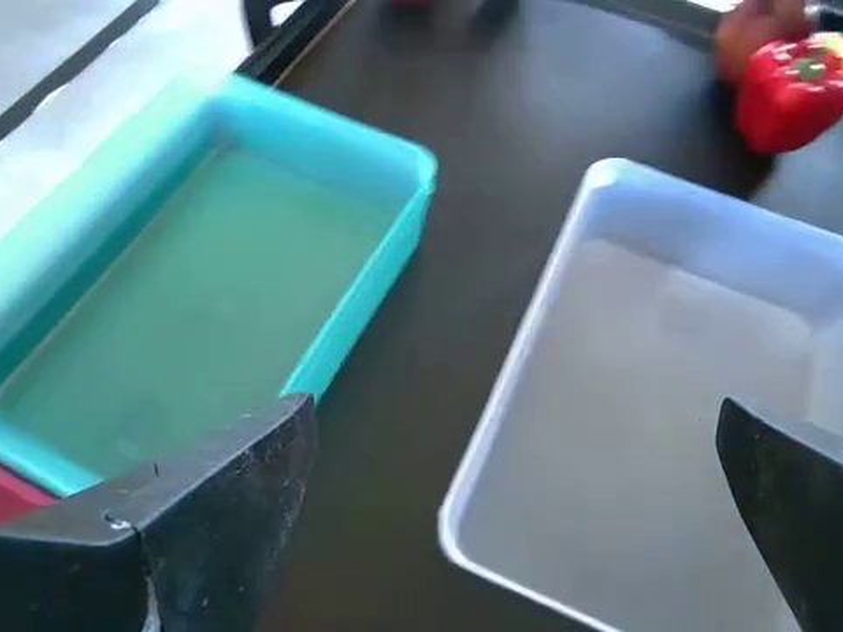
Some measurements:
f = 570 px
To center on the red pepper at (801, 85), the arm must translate right.
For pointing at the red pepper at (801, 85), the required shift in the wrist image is up.
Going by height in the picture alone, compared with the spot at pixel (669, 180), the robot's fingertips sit lower.
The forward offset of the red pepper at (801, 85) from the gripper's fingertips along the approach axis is 33.1 cm.
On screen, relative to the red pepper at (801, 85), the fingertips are lower.
